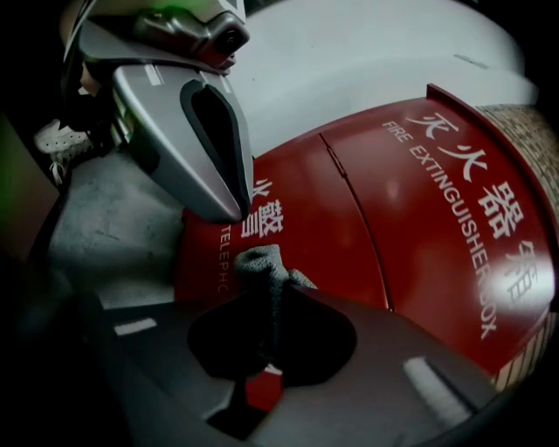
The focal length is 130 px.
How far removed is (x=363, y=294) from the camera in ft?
0.25

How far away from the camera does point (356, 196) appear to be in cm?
10.5

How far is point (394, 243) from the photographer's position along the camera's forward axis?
7.7cm

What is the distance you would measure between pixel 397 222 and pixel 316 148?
4.85 inches

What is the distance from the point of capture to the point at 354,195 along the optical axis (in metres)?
0.11

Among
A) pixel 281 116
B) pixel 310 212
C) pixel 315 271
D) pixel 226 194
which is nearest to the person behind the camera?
pixel 226 194

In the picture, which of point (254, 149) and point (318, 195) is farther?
point (254, 149)

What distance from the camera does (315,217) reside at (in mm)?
119

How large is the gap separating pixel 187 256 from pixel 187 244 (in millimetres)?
25

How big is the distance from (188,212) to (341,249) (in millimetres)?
317

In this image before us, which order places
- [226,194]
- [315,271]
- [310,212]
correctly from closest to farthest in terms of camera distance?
[226,194]
[315,271]
[310,212]

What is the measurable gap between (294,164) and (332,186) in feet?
0.20

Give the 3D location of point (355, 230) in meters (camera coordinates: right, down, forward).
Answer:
(0.061, 0.008, 0.097)

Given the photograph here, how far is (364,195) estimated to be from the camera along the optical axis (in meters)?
0.10

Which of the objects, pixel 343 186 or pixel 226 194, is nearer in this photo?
pixel 226 194

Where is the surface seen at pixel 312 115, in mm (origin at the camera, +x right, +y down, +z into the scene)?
(100, -304, 322)

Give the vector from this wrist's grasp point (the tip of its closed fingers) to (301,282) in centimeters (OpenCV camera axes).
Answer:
(2.8, 0.2, 0.2)

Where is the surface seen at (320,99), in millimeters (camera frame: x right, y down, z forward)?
(119, -335, 281)

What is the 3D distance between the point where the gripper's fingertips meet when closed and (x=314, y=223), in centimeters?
6.4

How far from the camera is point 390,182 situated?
9.2 cm

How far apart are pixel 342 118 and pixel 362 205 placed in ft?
0.48

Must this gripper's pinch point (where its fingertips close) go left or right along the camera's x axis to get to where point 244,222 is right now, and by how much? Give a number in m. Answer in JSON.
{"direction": "left", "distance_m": 0.036}

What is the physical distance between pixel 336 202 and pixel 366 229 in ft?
0.12

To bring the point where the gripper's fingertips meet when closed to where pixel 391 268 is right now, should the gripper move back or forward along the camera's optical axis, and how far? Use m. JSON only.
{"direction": "back", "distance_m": 0.034}

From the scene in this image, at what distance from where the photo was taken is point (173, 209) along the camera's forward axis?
0.905ft

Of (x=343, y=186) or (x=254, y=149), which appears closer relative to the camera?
(x=343, y=186)

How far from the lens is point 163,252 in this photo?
0.744ft
